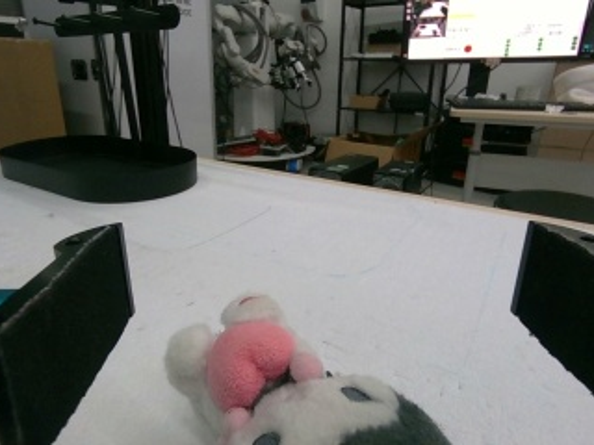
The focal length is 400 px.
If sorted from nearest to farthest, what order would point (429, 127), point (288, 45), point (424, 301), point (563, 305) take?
1. point (563, 305)
2. point (424, 301)
3. point (429, 127)
4. point (288, 45)

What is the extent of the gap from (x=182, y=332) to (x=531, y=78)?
3.120 metres

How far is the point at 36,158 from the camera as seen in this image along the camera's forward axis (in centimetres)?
56.2

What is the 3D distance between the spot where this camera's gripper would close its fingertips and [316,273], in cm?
16.8

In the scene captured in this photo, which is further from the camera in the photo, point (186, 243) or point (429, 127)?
point (429, 127)

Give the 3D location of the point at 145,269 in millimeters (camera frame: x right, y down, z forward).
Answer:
(-105, 33, 276)

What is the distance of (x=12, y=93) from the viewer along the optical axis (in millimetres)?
1664

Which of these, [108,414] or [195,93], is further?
[195,93]

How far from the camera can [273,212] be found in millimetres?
389

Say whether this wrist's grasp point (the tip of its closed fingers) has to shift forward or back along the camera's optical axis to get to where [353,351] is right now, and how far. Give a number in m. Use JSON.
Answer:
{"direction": "forward", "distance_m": 0.091}

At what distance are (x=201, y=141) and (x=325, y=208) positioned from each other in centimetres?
237.9

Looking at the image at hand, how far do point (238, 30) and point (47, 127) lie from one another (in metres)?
1.545

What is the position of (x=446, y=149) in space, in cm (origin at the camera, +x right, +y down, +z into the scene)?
(100.1, -49.4, 275.6)

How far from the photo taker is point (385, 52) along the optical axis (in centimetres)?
301.4

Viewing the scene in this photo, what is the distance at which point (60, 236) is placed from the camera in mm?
326

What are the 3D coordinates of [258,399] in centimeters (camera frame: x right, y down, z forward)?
(-1.1, 5.2, 11.8)

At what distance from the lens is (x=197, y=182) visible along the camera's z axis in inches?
18.98

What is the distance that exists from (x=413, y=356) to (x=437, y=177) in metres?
2.823

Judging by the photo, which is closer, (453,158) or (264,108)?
(453,158)

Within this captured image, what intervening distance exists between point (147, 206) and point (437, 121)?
2.772 metres

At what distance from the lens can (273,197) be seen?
43.4 cm

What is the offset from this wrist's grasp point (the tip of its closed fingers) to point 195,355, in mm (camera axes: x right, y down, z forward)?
(-36, 36, 15)

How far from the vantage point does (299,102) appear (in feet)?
11.396

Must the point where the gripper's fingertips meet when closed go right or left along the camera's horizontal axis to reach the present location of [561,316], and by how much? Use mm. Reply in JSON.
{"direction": "right", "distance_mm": 50}

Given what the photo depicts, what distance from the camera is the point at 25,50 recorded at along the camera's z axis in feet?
5.488

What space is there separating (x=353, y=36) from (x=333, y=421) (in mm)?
3455

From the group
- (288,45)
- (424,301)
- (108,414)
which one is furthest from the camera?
(288,45)
